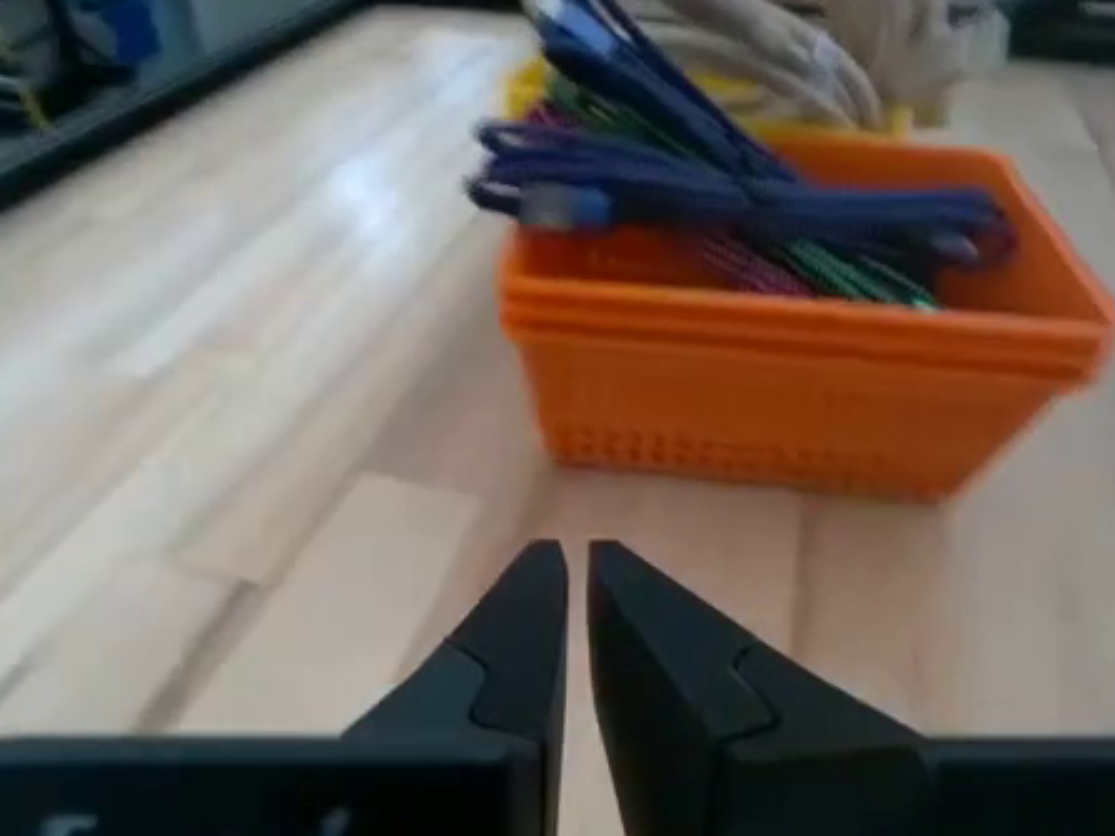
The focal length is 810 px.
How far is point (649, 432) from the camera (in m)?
0.240
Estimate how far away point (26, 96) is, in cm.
263.0
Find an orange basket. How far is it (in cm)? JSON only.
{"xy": [824, 395], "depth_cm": 21.6}
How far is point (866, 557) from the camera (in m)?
0.231
